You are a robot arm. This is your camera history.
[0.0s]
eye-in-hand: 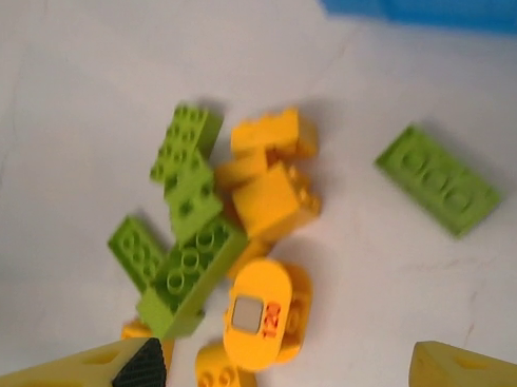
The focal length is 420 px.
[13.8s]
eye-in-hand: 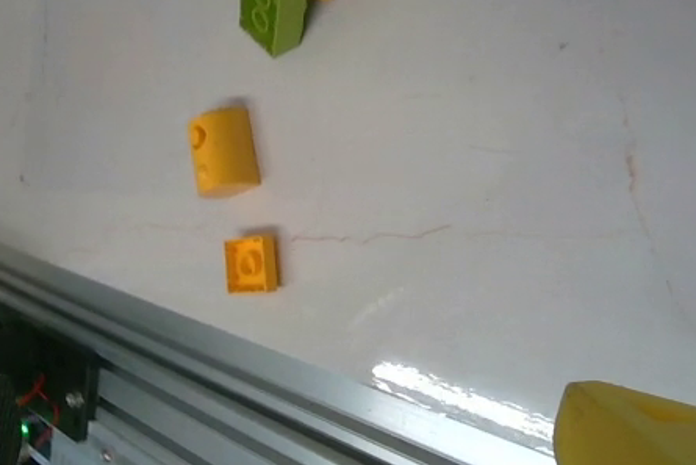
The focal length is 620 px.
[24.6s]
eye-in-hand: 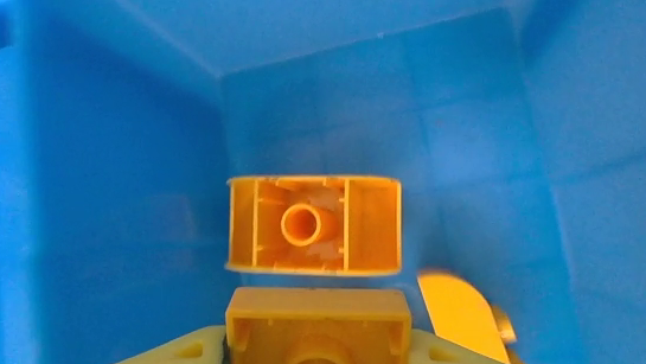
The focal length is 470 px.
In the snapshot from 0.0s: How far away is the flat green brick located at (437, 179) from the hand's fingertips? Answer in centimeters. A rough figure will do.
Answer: 17cm
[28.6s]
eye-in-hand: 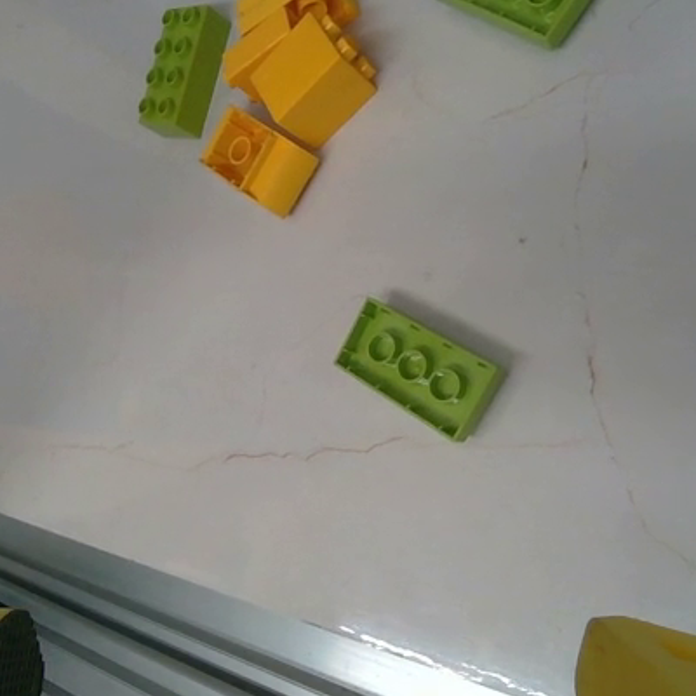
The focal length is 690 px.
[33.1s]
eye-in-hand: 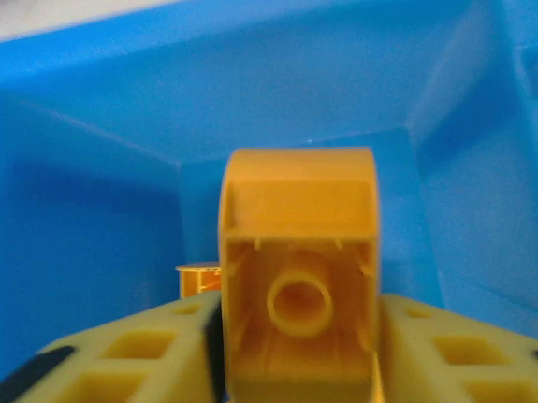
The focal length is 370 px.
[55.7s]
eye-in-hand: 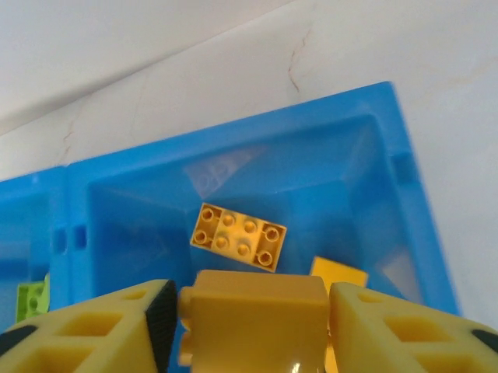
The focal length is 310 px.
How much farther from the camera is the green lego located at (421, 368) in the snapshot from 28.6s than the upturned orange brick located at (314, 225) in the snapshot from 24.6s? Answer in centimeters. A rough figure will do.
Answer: 11cm
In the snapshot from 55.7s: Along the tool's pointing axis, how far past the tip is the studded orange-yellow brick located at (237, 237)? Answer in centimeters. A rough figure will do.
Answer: 10cm
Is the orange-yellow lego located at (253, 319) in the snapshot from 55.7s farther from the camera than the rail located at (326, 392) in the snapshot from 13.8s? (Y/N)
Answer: N
